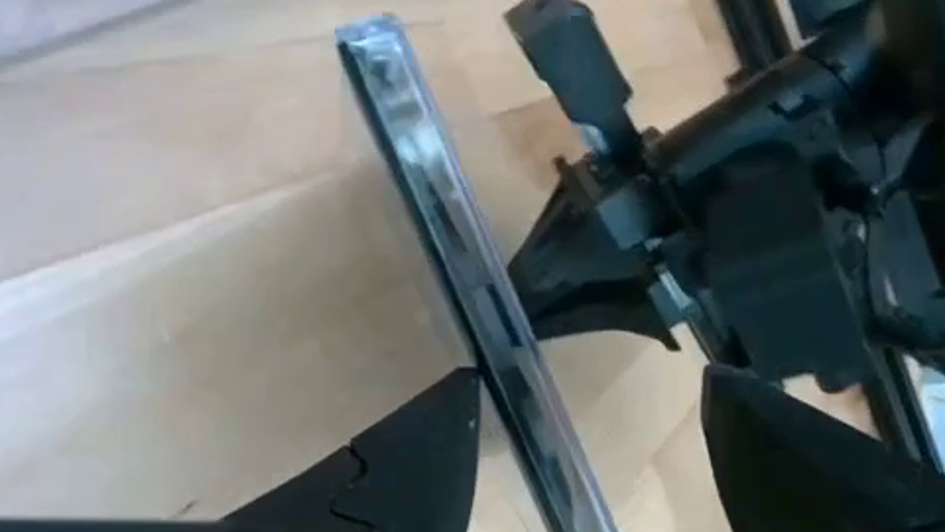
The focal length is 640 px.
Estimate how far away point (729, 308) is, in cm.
17.7
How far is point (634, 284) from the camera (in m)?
0.234
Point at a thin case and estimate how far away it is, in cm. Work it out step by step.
Pixel: (469, 296)
Endpoints: (472, 339), (527, 316)
Size in pixels = √((527 − 472)² + (339 − 316)²) = 60 px
Physical size ≈ 1.2 cm
Distance = focal length × physical size / size in pixels = 640 × 1.2 / 60 = 12.8 cm
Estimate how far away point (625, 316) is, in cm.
24.3
